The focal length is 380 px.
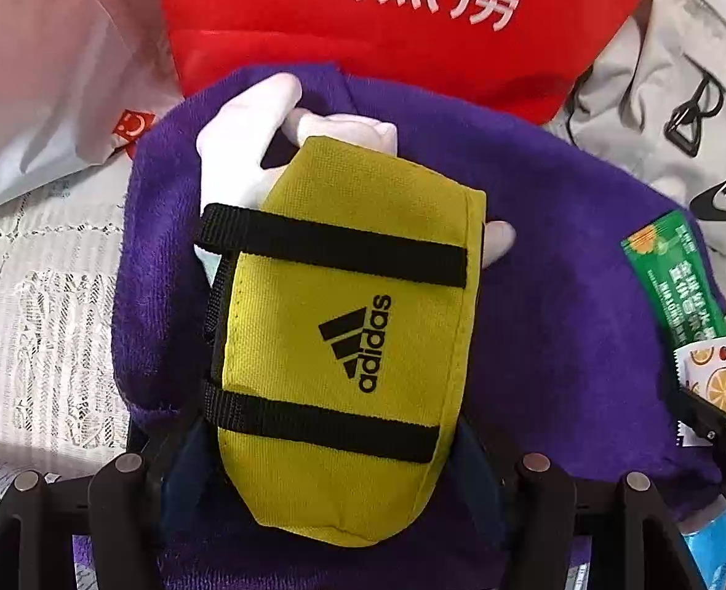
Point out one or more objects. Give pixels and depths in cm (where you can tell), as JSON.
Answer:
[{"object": "lace tablecloth", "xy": [0, 293]}, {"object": "purple towel", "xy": [554, 293], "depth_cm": 18.3}, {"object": "white glove", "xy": [246, 139], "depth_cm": 11.6}]

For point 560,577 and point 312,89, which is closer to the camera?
point 560,577

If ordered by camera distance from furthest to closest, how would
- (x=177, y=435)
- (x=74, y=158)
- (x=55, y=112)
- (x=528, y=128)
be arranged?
(x=528, y=128), (x=74, y=158), (x=55, y=112), (x=177, y=435)

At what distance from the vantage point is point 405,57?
15.7cm

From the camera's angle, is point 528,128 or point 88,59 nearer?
point 88,59

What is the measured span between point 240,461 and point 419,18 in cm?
18.4

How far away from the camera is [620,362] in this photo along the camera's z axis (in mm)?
181

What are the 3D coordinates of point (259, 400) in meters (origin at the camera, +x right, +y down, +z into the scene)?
(-0.026, 0.027, 0.091)

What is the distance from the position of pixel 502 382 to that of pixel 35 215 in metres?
0.249

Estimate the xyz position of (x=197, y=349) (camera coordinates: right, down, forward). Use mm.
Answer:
(-53, 18, 114)

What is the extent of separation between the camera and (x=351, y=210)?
0.322 feet

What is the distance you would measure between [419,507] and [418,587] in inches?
1.38

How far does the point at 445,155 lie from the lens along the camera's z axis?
0.182 meters

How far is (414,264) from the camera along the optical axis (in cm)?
9.8

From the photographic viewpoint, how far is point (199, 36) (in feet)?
0.455

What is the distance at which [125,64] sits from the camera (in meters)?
0.139

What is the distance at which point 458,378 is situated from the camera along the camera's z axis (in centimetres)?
9.9

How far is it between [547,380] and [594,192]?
12.1 cm
